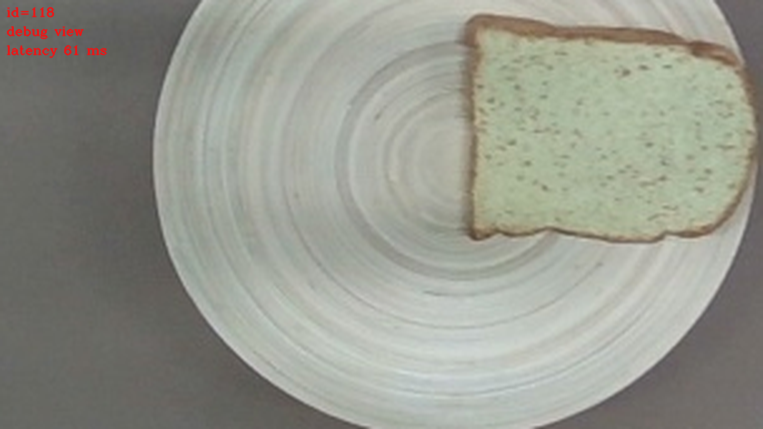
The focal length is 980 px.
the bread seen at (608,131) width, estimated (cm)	14.2
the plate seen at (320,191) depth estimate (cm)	50.8
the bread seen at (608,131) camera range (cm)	48.2
